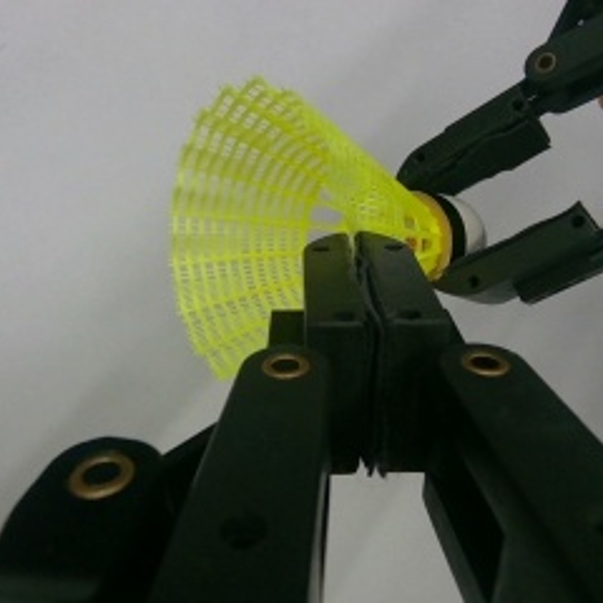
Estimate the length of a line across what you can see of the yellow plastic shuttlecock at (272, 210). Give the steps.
Real size ≈ 5.6 cm
Opposite edges: (171, 261), (373, 160)
Size in pixels = √((373 - 171)² + (261 - 160)²) = 226 px
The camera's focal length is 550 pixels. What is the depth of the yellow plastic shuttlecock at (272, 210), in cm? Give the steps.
Distance from the camera = focal length × real size / size in pixels = 550 × 5.6 / 226 = 13.6 cm
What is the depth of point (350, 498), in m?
0.200
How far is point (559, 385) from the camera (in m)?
0.236
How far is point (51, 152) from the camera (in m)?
0.232
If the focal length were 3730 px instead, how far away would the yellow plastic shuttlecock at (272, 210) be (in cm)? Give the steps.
Distance from the camera = focal length × real size / size in pixels = 3730 × 5.6 / 226 = 92.4 cm
